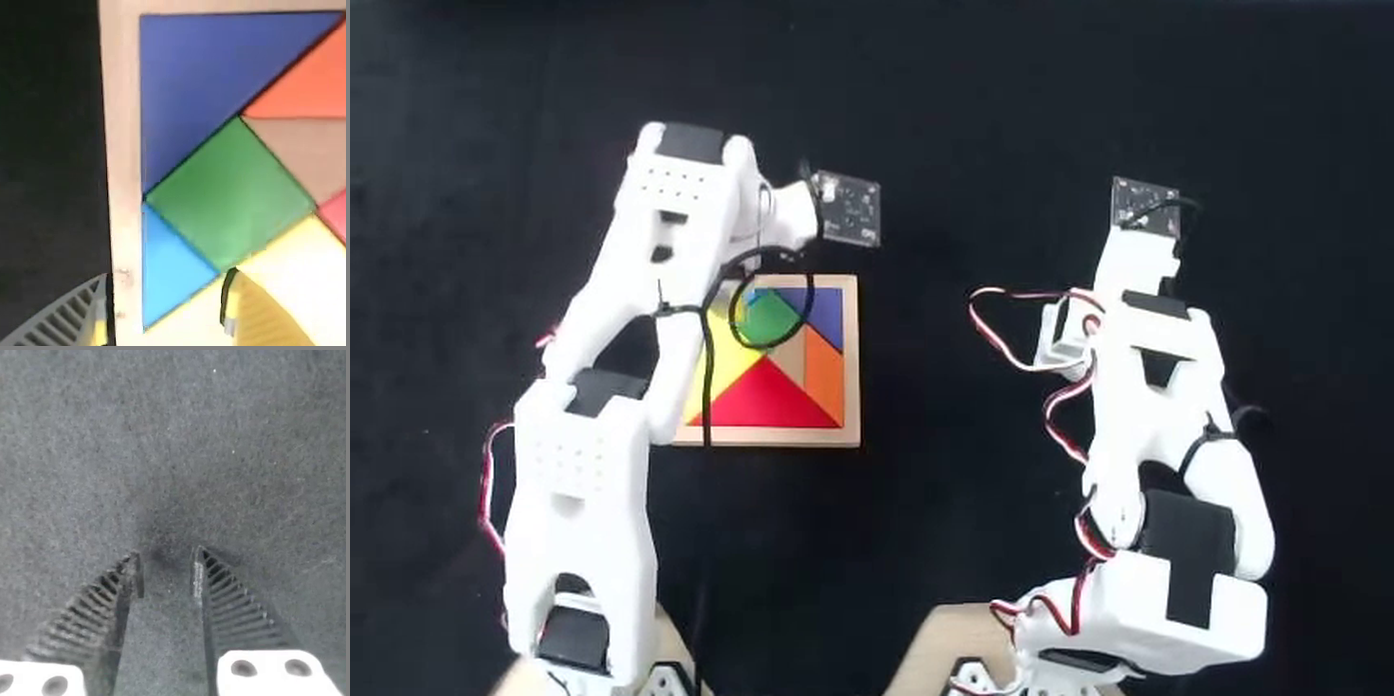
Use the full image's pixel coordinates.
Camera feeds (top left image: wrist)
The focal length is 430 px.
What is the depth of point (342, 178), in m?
0.126
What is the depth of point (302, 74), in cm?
11.5
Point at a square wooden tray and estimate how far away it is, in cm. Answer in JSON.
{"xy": [117, 142], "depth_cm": 13.2}
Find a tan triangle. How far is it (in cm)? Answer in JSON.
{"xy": [335, 152], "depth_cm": 12.3}
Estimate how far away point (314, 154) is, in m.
0.124
